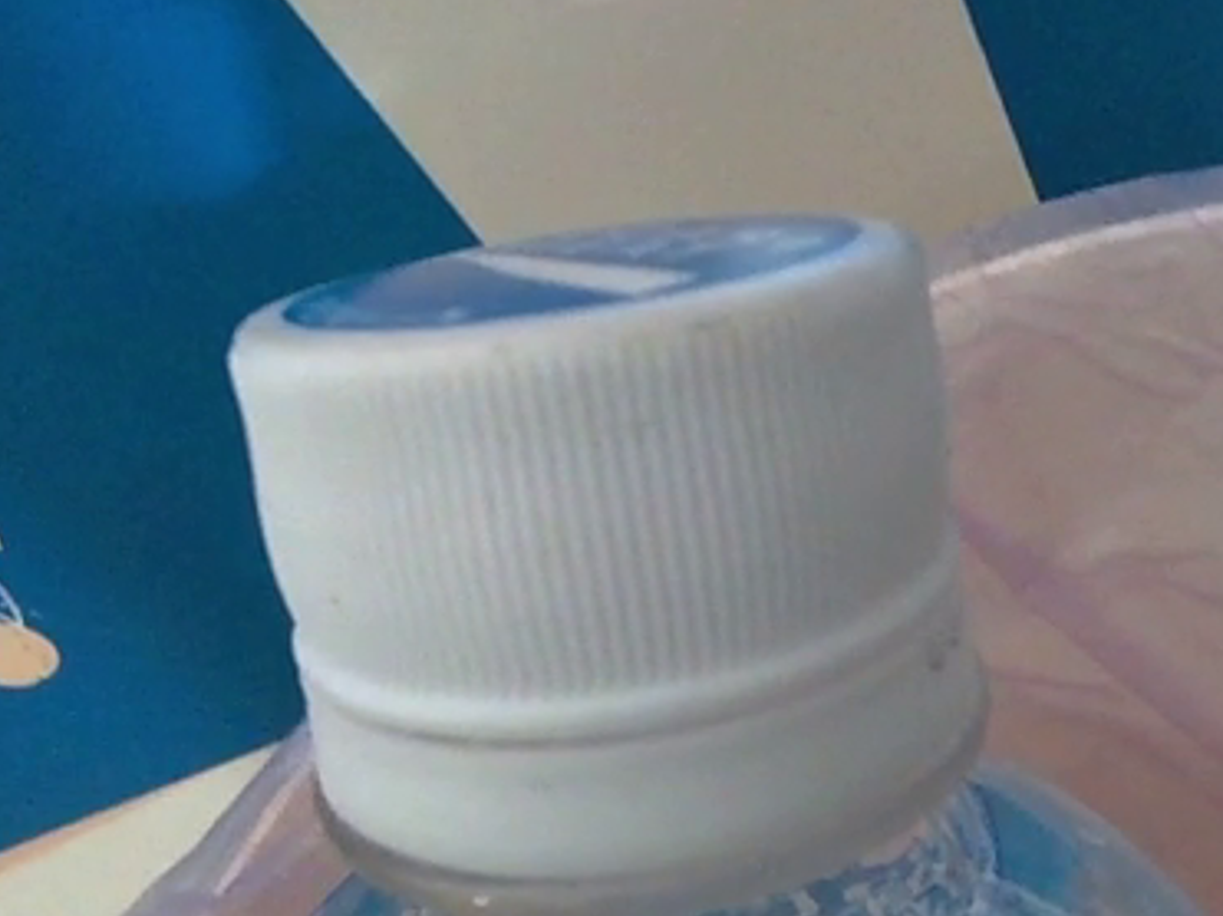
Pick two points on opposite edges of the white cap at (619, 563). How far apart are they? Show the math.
Real size ≈ 3.4 cm
Endpoints: (296, 615), (947, 512)
Size in pixels = √((947 − 296)² + (615 − 512)²) = 659 px
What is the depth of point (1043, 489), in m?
0.201
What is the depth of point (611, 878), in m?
0.062
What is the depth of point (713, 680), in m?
0.061
